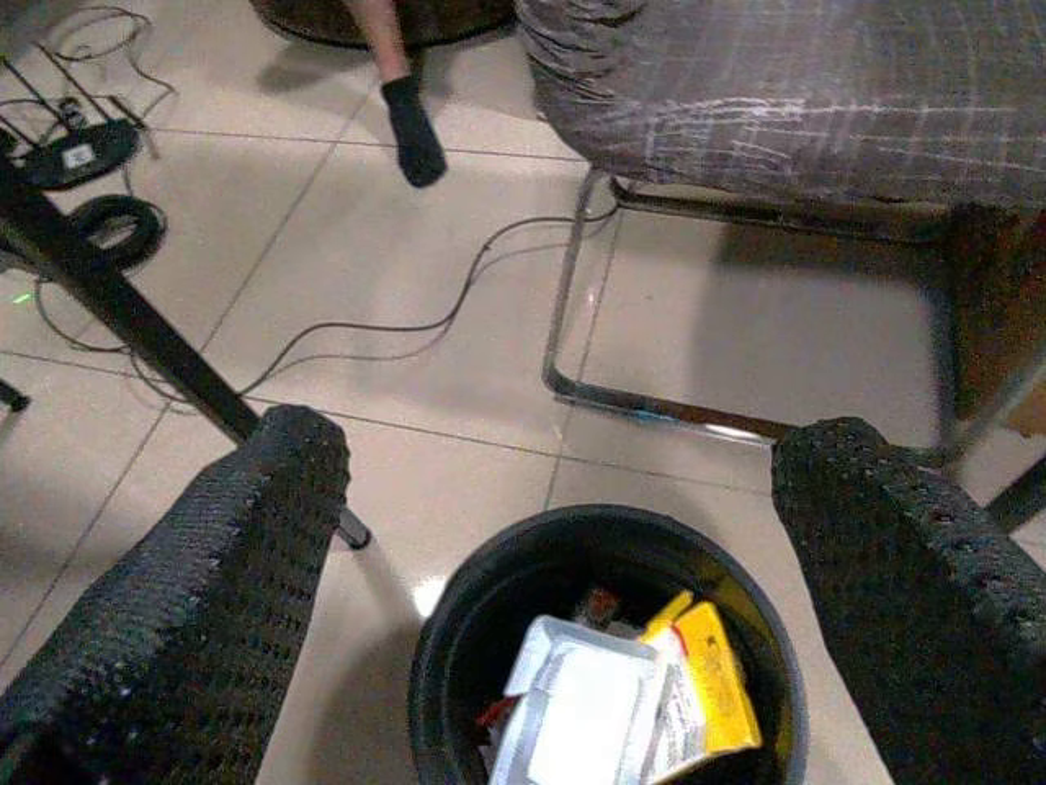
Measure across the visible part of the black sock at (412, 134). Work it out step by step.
True size ≈ 19.9 cm
Endpoints: (395, 80), (429, 184)
Apparent size = √((429 − 395)² + (184 − 80)²) = 109 px
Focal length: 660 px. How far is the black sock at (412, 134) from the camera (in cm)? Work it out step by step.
Depth = focal length × true size ÷ apparent size = 660 × 19.9 ÷ 109 = 120.5 cm
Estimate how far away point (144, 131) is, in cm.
136.2
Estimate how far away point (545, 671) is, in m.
0.545
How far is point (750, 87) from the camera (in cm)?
49.5
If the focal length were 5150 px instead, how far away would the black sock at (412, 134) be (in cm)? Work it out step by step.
Depth = focal length × true size ÷ apparent size = 5150 × 19.9 ÷ 109 = 940.2 cm
